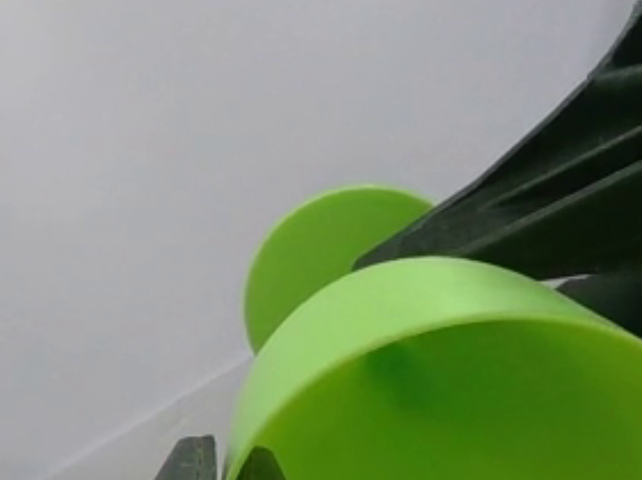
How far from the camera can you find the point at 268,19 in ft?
2.367

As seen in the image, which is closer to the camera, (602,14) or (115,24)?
(115,24)

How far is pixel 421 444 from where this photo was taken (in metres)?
0.178

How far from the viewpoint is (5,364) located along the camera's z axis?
632 mm

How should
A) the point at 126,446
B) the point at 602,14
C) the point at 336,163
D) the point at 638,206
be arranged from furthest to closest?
the point at 602,14 > the point at 336,163 > the point at 126,446 > the point at 638,206

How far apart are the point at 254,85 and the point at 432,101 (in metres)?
0.137

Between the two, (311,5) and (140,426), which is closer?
(140,426)

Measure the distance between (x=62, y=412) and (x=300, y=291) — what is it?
414 mm

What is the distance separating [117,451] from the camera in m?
0.624

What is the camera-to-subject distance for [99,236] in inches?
26.15

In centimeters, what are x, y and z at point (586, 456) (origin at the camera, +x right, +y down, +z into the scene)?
(4.6, 3.8, 15.8)

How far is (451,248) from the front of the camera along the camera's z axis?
215mm

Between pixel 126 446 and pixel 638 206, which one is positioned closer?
pixel 638 206

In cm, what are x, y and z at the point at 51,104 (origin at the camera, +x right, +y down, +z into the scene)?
(-20.6, -10.3, 68.5)

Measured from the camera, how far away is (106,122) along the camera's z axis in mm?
687

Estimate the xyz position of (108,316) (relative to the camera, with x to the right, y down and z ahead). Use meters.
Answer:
(-0.157, 0.056, 0.650)

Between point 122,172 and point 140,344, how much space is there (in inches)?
5.18

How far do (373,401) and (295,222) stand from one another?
10.1cm

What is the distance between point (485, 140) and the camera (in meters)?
0.716

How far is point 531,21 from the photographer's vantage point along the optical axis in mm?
745

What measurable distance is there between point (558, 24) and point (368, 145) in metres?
0.181

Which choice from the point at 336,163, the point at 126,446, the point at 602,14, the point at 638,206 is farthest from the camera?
the point at 602,14

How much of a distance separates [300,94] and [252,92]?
37 millimetres
